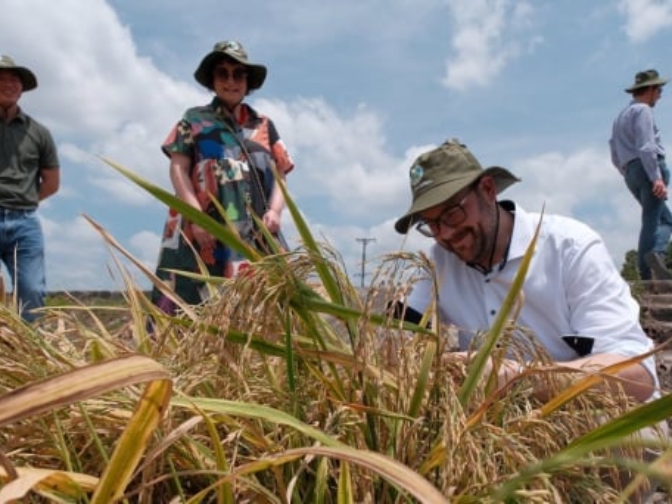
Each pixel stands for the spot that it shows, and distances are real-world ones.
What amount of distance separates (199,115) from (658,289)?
474 centimetres

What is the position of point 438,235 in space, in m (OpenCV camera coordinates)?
(0.27, -0.04, 1.95)

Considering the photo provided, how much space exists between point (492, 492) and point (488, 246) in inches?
54.7

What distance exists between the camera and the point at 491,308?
2055 millimetres

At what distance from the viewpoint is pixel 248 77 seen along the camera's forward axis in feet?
11.5

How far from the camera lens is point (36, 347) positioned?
2.35 feet

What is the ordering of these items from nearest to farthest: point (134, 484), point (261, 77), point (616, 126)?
point (134, 484) → point (261, 77) → point (616, 126)

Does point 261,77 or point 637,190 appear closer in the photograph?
point 261,77

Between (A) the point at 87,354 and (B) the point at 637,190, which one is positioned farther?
(B) the point at 637,190

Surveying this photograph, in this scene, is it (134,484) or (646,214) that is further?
(646,214)

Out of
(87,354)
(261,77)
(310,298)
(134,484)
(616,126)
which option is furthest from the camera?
(616,126)

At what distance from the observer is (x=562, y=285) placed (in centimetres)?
197

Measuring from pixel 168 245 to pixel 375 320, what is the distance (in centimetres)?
232

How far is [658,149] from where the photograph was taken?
6139mm

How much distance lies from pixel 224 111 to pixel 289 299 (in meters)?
2.56

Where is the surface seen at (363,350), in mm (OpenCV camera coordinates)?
(29, 105, 794)

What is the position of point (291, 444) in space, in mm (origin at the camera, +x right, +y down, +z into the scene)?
(-45, 193, 747)

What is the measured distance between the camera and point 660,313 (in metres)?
5.67

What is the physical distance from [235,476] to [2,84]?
386 cm

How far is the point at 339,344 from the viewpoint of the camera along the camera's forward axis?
0.87m

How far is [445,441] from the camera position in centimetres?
72

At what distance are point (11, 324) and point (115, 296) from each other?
20.3ft

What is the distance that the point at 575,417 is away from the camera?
3.00 feet
